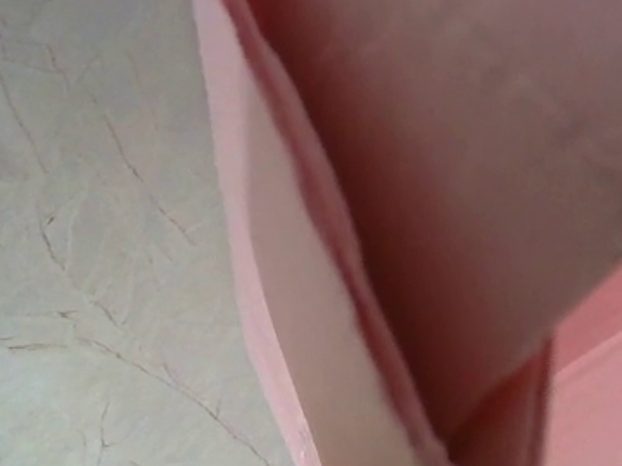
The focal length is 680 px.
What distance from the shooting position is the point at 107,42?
12.9cm

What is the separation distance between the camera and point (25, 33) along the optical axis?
4.63 inches

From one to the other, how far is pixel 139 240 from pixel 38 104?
0.135 feet

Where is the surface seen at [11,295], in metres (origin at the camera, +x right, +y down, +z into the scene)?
(-0.061, 0.013, 0.140)

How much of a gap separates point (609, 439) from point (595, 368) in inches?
0.63

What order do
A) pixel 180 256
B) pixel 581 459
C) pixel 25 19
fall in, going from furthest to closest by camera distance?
pixel 180 256, pixel 581 459, pixel 25 19

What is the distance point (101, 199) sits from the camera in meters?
0.144

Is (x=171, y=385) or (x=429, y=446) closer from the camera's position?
(x=429, y=446)

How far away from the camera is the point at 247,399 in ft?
0.720

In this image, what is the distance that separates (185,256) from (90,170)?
0.037 m

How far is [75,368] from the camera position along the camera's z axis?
0.161 metres

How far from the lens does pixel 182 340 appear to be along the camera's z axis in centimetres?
18.3

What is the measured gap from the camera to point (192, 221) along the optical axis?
0.165m

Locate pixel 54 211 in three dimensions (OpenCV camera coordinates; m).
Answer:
(-0.051, -0.004, 0.138)

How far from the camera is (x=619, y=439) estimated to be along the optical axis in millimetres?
142

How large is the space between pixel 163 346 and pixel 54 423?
0.105 ft

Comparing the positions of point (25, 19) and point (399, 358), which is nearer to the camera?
point (399, 358)

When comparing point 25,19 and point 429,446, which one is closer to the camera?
point 429,446

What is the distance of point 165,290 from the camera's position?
6.67 inches

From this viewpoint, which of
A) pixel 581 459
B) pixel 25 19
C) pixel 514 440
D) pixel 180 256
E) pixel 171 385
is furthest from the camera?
pixel 171 385

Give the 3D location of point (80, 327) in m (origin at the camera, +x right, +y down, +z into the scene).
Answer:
(-0.053, 0.022, 0.156)
